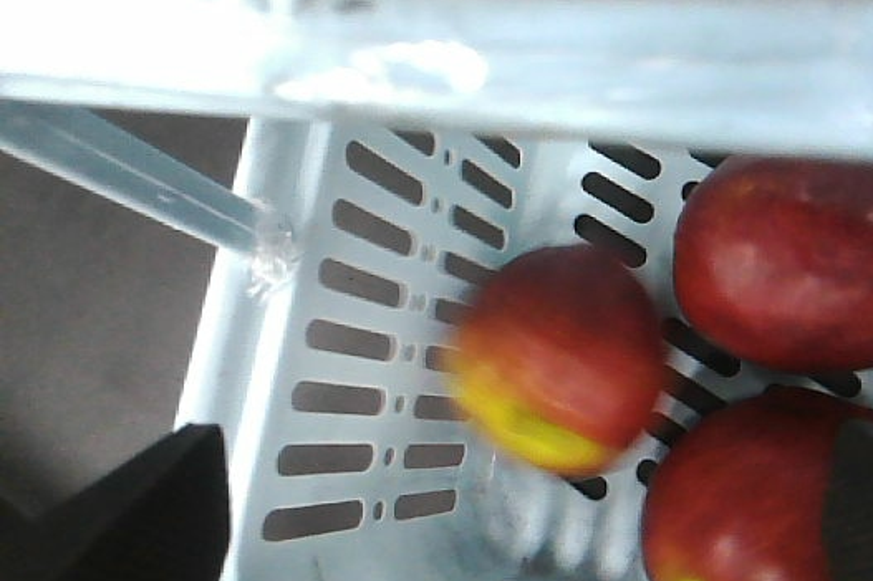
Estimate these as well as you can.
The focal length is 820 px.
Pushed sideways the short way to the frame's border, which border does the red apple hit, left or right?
Right.
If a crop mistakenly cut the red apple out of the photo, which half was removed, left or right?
Right.
